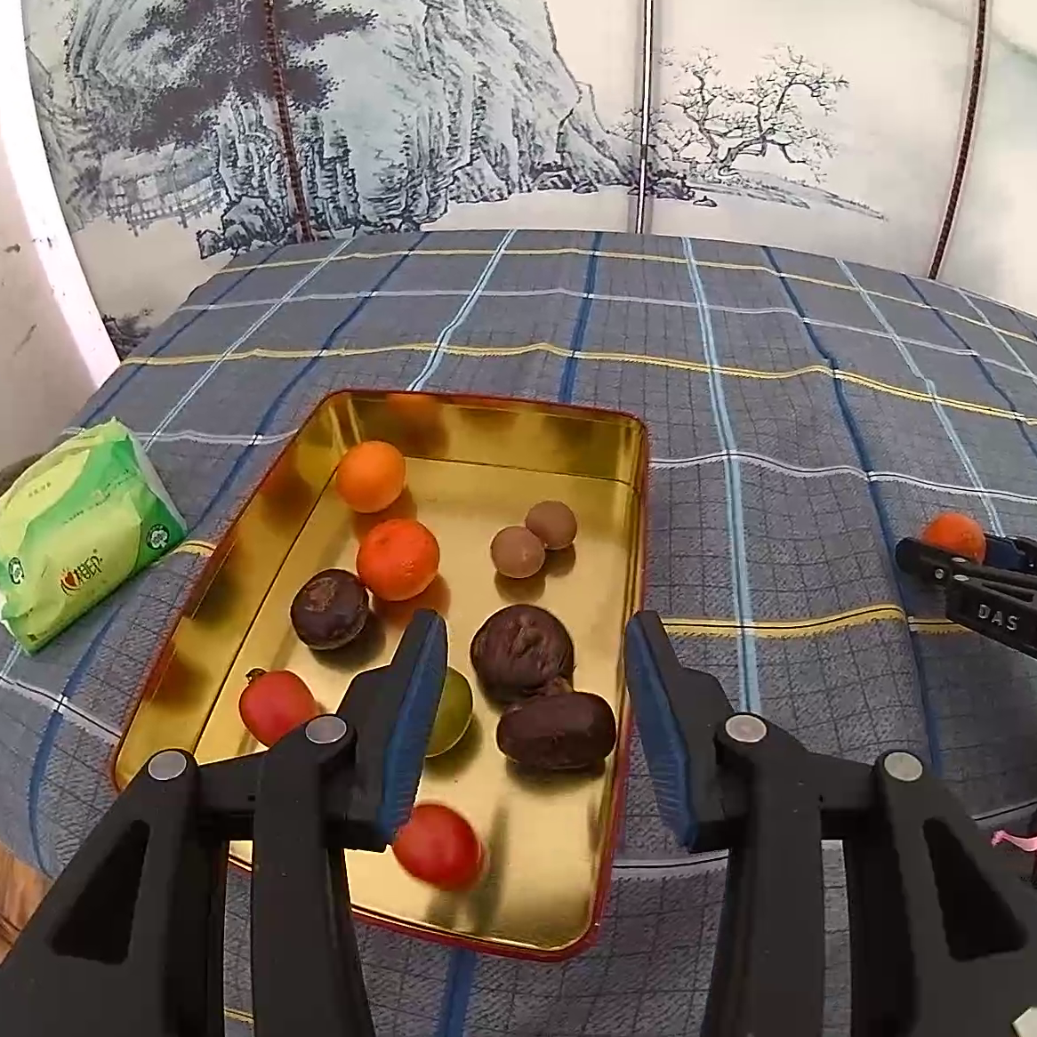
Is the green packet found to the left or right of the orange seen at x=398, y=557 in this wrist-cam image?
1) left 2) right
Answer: 1)
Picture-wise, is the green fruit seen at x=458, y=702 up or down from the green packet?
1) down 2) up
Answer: 1)
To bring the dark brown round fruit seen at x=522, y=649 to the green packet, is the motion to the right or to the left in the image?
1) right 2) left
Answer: 2)
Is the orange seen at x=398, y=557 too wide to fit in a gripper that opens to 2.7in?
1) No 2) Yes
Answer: 1)
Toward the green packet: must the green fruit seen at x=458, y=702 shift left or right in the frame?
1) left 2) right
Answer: 1)
